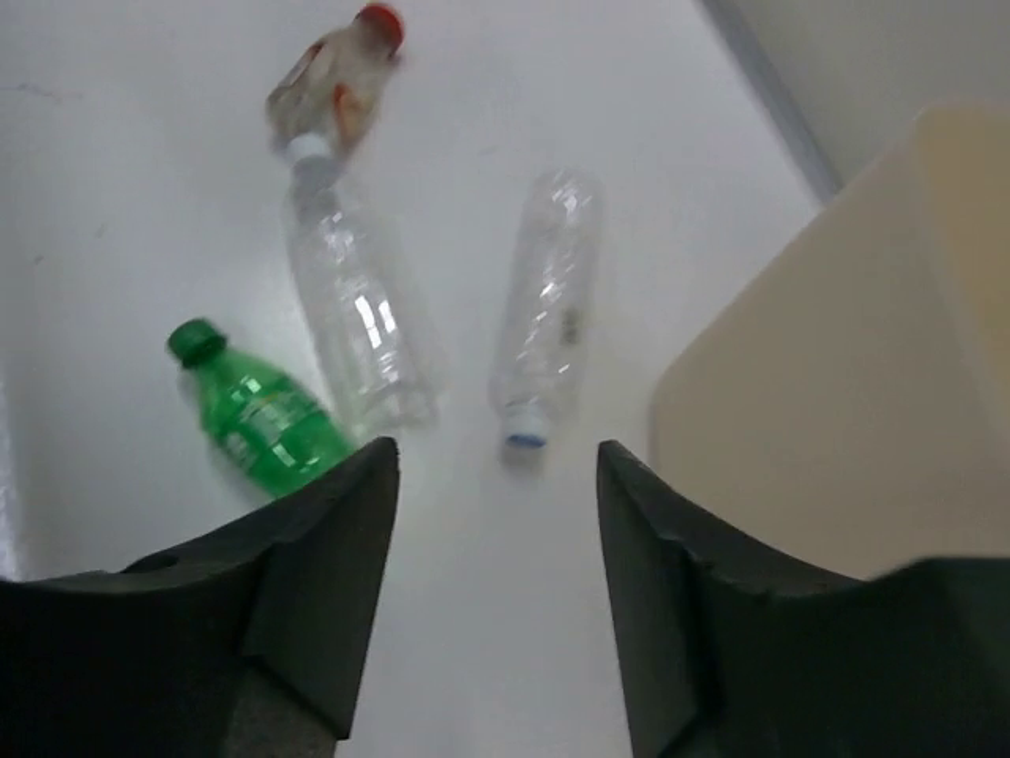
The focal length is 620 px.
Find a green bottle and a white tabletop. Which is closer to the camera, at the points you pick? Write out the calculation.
Green bottle: at (261, 414), depth ≈ 34.1 cm
White tabletop: at (141, 206), depth ≈ 43.0 cm
Compare the depths: 34.1 < 43.0
Answer: green bottle
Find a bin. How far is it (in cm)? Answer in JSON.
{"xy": [837, 363], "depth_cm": 26.7}
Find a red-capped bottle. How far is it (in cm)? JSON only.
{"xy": [335, 79], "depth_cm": 45.7}
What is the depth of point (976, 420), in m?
0.21
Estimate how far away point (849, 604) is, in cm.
4.0
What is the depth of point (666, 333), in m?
0.50
